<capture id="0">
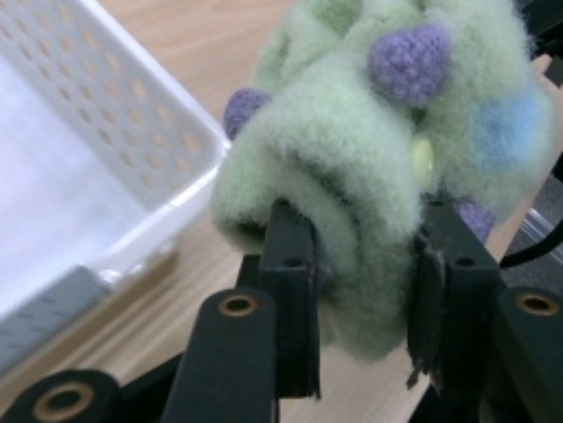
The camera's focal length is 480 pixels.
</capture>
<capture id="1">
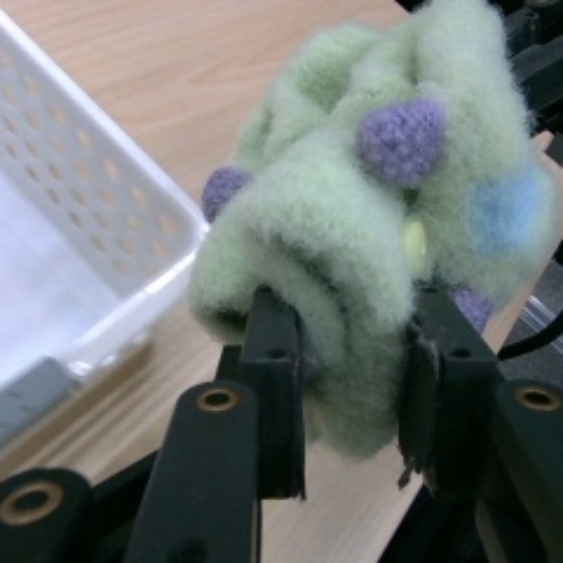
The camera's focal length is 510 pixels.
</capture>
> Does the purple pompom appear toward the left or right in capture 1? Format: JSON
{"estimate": "right"}
